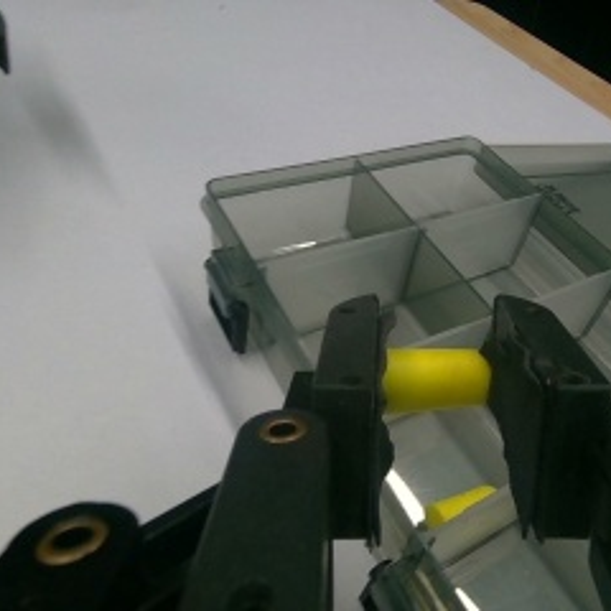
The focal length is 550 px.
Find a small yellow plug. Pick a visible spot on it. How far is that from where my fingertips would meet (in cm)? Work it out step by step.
Where the fingertips would meet: pixel (432, 348), depth ≈ 11.2 cm
Small yellow plug: pixel (431, 380), depth ≈ 10.0 cm
Forward = object depth - fingertip depth = 10.0 - 11.2 = -1.2 cm
Right of the fingertips ≈ -0.1 cm
Down from the fingertips ≈ 0.5 cm
Total distance = √(forward² + right² + down²) = √((-1.2)² + (-0.1)² + 0.5²) = 1.3 cm
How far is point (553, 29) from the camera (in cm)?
138.7
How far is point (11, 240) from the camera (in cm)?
22.5
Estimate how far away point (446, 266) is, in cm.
19.6
